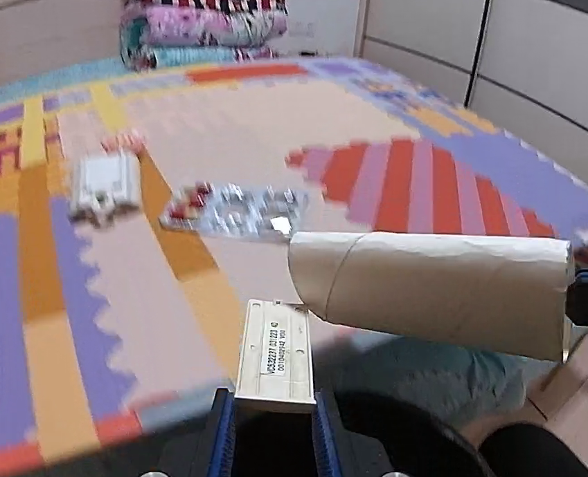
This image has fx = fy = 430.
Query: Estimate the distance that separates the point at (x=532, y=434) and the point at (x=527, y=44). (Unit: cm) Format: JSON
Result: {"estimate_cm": 175}
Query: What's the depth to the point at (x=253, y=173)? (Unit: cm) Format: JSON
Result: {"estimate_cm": 33}
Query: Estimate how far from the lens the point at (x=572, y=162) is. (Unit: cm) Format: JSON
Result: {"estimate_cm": 152}
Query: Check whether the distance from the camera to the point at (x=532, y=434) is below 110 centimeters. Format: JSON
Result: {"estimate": true}
